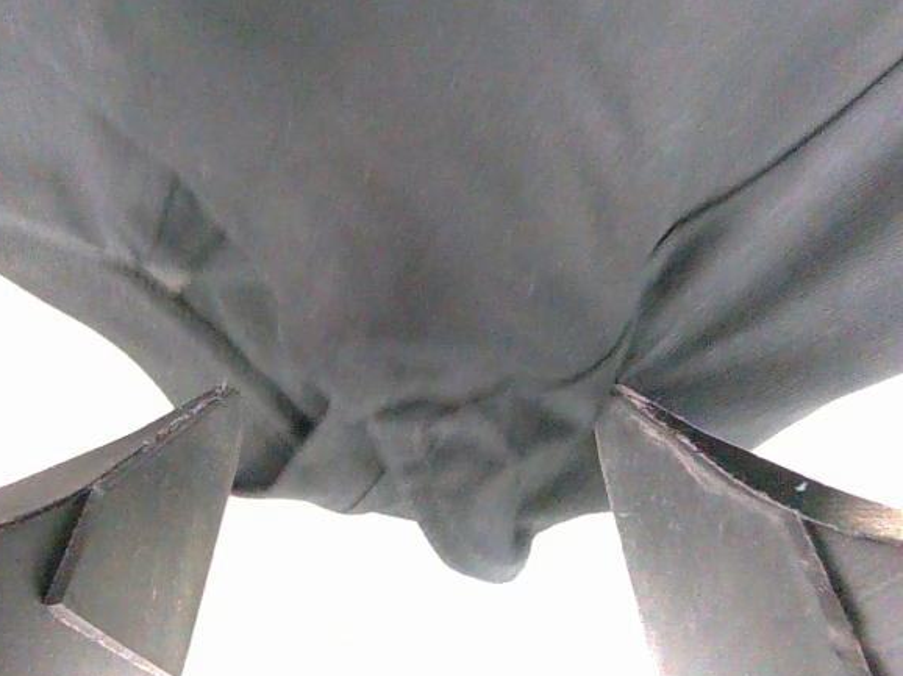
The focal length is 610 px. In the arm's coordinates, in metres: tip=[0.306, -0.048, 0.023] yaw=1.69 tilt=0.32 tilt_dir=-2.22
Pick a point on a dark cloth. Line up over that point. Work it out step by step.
Dark cloth: pixel (419, 195)
Spot straight below the gripper: (415, 401)
Gap right in the image ≈ 0.002 m
Gap up in the image ≈ 0.054 m
Image right, in the arm's axes = (cos(yaw), sin(yaw)) = (cos(1.69), sin(1.69)) = (-0.119, 0.993)
Image up, in the arm's axes = (-sin(yaw), cos(yaw)) = (-0.993, -0.119)
Move = gap right · image right + gap up · image up = 0.002 · (-0.119, 0.993) + 0.054 · (-0.993, -0.119) = (-0.054, -0.004) m
Target = tip + move = (0.306, -0.048) + (-0.054, -0.004) = (0.252, -0.052) m
Distance to move = √((-0.054)² + (-0.004)²) = 0.054 m
Lined up before the move (within 0.02 m)? 0.054 ≥ 0.02, so no
